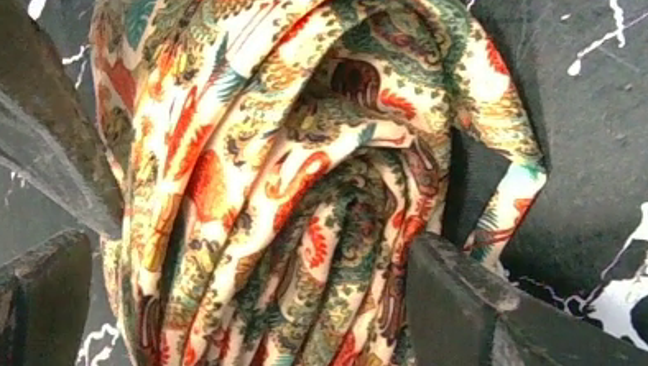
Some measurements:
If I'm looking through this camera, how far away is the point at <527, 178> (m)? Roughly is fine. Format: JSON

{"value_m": 0.14}

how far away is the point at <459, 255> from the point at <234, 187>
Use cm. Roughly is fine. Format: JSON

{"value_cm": 4}

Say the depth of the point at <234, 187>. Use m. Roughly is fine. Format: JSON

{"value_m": 0.12}

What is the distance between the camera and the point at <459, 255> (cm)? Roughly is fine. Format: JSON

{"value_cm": 13}

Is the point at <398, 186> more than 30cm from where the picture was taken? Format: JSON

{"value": false}

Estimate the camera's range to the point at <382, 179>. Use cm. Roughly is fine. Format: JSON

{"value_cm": 13}

